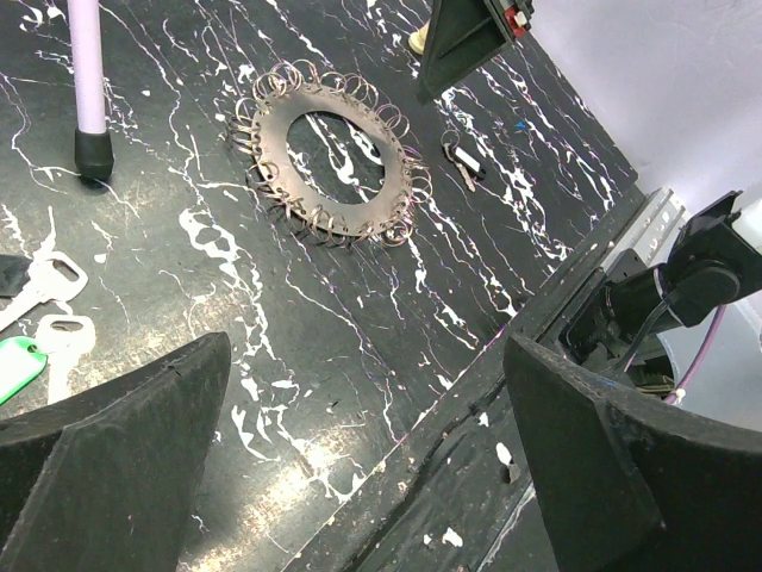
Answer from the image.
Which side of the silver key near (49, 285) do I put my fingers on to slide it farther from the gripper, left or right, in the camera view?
right
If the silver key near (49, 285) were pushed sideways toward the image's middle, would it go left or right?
right
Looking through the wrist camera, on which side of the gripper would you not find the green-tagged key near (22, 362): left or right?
right
